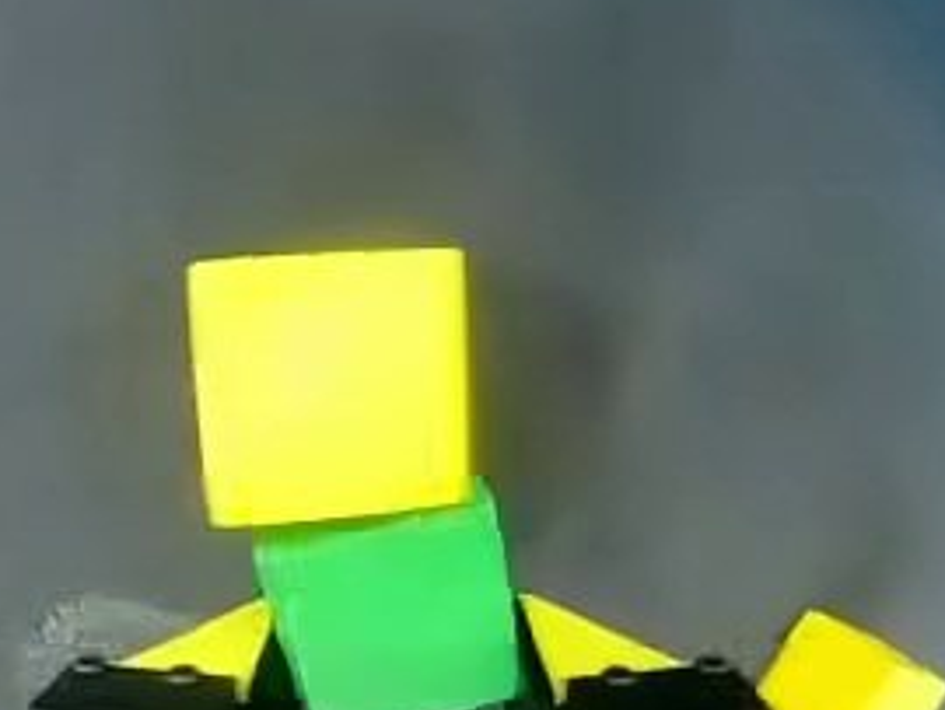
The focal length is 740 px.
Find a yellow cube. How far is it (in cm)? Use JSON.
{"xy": [330, 355], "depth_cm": 8.0}
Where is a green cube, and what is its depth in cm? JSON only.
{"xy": [393, 606], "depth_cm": 8.7}
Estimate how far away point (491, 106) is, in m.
0.11
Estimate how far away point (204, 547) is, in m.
0.10
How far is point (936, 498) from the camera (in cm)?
13.7
